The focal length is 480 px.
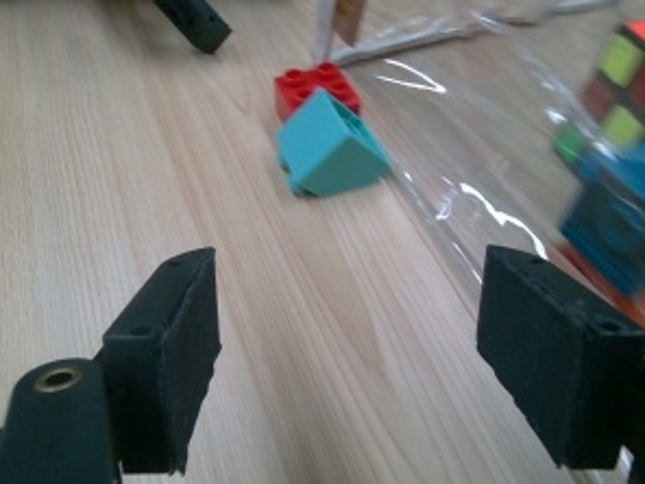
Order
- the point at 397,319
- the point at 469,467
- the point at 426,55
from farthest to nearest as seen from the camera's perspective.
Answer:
the point at 426,55 → the point at 397,319 → the point at 469,467

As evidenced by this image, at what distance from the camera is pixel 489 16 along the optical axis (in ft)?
0.94

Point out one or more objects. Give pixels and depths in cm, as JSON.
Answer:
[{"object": "teal brick", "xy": [327, 142], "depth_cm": 18.4}, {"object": "red brick", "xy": [317, 88], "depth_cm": 21.1}]

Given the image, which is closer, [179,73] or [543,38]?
[179,73]

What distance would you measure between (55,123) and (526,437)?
24.0 cm

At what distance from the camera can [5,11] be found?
293 millimetres

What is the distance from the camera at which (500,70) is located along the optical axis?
25.5 centimetres

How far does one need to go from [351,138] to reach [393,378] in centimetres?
8.8

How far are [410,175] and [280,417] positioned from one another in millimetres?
116

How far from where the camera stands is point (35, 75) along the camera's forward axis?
0.827ft

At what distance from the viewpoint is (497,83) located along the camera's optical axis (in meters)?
0.25

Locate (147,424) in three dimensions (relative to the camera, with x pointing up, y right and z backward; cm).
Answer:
(-2.6, -2.5, -6.6)

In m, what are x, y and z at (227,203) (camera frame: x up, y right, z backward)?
(0.016, -0.040, -0.197)

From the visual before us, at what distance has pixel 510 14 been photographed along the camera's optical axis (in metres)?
0.29

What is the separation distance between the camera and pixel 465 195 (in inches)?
7.91

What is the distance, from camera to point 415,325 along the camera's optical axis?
165 mm

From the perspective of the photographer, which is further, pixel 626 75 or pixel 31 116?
pixel 31 116

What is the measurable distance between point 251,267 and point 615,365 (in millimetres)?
130
